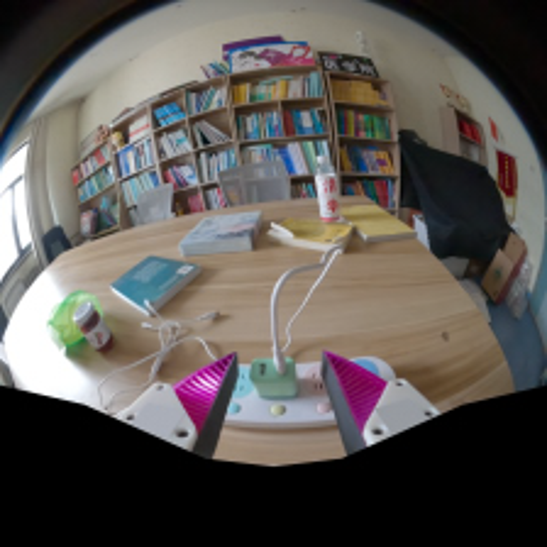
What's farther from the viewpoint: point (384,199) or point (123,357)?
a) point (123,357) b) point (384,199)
b
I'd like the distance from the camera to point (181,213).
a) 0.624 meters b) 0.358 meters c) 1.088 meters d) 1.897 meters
d
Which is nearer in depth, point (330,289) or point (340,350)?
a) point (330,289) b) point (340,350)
b
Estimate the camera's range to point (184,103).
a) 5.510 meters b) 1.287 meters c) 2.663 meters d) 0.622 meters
b
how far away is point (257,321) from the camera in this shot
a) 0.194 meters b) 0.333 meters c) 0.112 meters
b
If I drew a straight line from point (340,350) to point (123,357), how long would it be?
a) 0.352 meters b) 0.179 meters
a
